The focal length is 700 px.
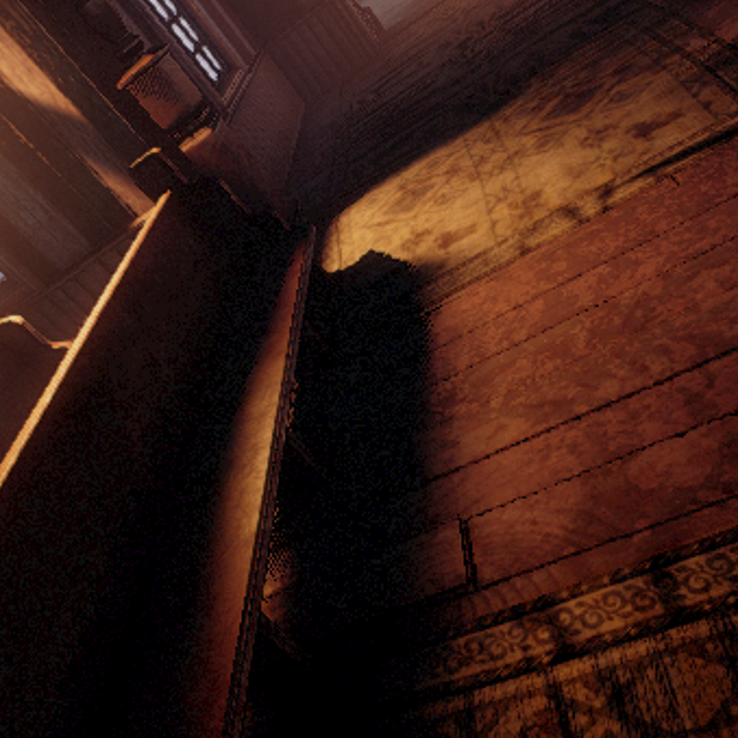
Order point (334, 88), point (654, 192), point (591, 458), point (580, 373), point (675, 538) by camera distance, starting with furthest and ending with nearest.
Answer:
point (334, 88) > point (654, 192) > point (580, 373) > point (591, 458) > point (675, 538)

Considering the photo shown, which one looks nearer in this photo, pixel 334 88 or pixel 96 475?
pixel 96 475

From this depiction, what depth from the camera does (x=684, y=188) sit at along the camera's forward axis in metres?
2.96

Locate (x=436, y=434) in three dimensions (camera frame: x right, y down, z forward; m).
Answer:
(0.26, 0.24, 2.85)

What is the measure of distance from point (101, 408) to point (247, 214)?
1655 millimetres

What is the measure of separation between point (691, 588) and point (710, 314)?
0.99 m

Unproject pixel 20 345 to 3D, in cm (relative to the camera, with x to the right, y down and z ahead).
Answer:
(-228, -17, 444)

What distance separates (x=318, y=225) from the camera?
17.0 feet

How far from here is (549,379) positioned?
2684mm

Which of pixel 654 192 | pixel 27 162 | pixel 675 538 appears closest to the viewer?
pixel 675 538

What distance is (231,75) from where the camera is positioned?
254 inches

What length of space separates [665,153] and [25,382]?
3.98m

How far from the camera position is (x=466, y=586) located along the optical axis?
230 centimetres

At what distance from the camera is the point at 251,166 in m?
4.84

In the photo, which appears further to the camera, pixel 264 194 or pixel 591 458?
pixel 264 194

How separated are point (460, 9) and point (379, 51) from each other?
1198mm

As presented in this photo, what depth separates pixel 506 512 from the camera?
2.40 m

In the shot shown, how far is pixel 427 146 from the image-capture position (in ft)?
16.0

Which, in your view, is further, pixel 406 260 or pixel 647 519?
pixel 406 260

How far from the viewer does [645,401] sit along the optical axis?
2365 mm

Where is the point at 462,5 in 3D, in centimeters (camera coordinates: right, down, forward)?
(99, -389, 705)

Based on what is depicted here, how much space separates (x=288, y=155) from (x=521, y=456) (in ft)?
17.1

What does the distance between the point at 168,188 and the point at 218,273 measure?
1.83 ft
